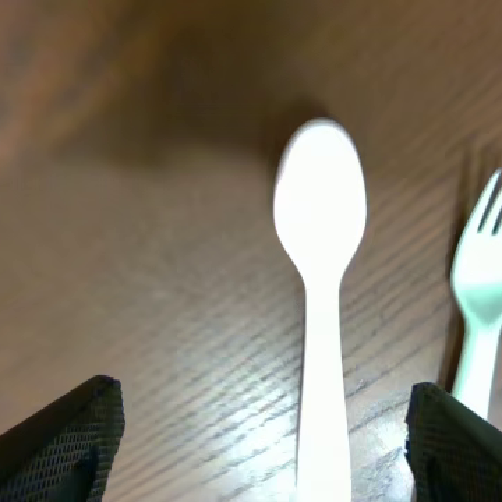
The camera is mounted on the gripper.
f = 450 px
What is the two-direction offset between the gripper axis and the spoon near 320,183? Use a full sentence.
The in-plane displacement from the gripper axis to the spoon near 320,183 amounts to 20 mm to the right and 25 mm up.

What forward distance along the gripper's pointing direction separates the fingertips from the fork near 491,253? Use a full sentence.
Measured along the approach axis, the fingertips are short of the fork near 491,253 by 83 mm.

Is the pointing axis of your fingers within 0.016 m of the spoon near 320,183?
nope

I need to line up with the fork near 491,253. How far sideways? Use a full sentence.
The TCP must translate sideways to align with the fork near 491,253, by 86 mm to the right.

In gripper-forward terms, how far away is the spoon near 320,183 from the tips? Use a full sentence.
The axial distance from the jaws to the spoon near 320,183 is 88 mm.

